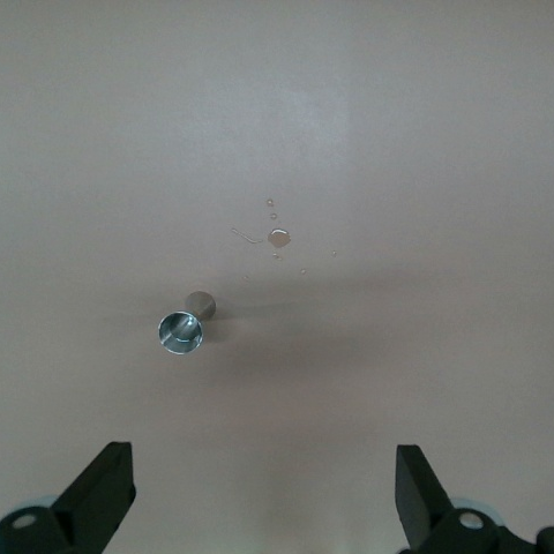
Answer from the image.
Query: how much to nudge the hand left or right for the jigger at (179, 331)
Report lengths in metres. No need to be exact. Positive means right.
Result: -0.12
Query: Give the depth of the jigger at (179, 331) relative to the camera. Report lengths in metres. No need to be exact.
Result: 0.50
